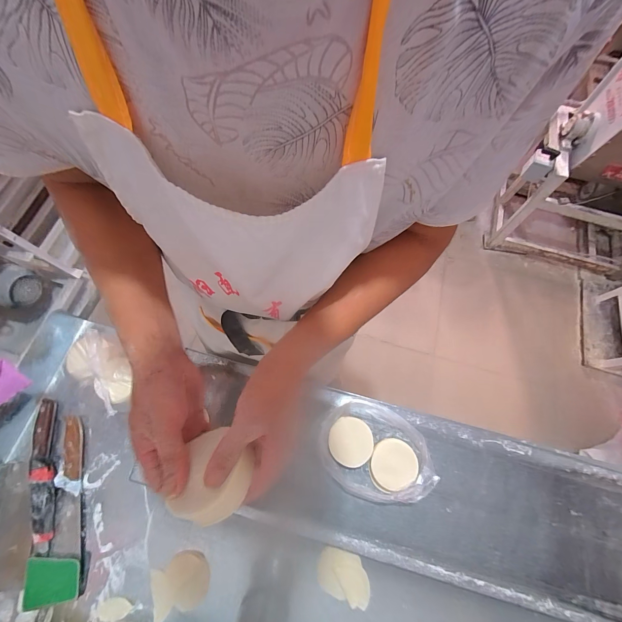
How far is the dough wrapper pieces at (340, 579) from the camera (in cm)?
52.6
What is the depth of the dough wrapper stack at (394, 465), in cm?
56.1
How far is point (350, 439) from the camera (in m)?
0.56
